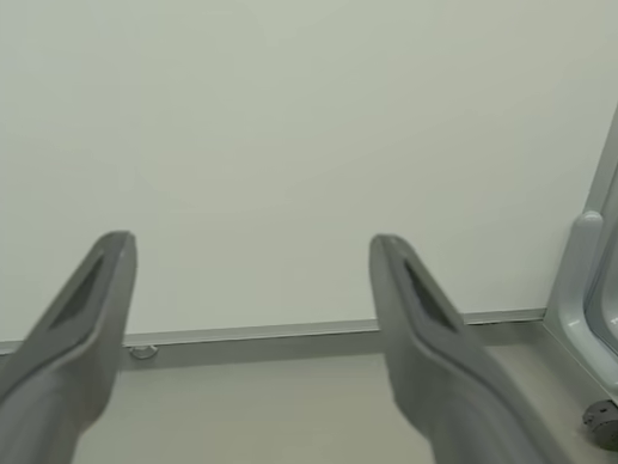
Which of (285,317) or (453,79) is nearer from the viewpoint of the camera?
(453,79)

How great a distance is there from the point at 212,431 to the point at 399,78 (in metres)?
0.48

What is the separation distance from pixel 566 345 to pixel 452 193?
281 millimetres

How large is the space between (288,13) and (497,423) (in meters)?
0.58

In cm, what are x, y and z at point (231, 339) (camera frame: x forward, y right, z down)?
(78.7, -10.4, 14.4)

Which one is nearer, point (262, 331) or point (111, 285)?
point (111, 285)

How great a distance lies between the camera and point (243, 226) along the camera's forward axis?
0.71 m

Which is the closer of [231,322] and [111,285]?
[111,285]

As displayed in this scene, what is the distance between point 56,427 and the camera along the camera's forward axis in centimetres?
7.2

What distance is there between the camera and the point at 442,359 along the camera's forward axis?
8.3cm

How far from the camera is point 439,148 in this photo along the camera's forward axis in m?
0.72

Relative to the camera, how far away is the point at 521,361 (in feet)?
2.94

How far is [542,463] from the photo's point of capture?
69 millimetres

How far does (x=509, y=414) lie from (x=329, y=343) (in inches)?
32.60

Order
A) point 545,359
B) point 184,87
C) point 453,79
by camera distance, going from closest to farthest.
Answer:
point 184,87 < point 453,79 < point 545,359

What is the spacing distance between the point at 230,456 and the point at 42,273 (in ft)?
1.03

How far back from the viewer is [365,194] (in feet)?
2.39

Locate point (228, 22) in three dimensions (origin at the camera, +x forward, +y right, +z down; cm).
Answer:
(58.9, -8.1, -21.4)

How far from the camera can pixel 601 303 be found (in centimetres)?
88.0

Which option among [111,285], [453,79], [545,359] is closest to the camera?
[111,285]

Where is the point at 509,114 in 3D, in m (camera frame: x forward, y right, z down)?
(0.721, 0.234, -0.139)

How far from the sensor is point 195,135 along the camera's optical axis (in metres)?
0.64

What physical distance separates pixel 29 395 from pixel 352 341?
849mm
